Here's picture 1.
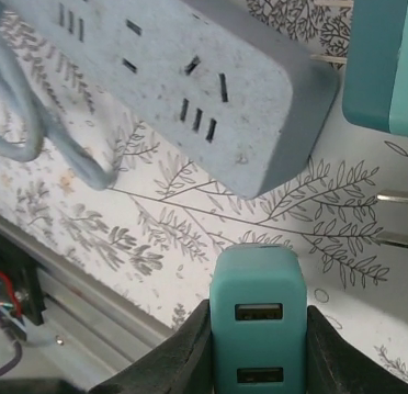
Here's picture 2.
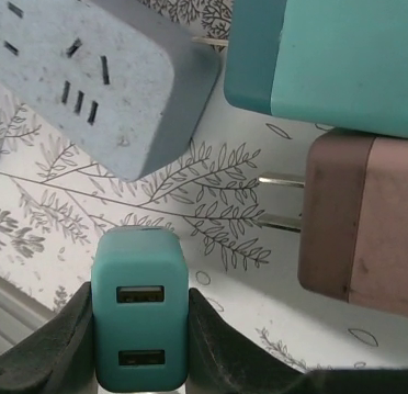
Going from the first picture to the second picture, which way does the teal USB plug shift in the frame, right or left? left
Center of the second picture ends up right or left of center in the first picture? right
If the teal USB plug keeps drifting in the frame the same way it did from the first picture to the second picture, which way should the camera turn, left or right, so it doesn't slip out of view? left
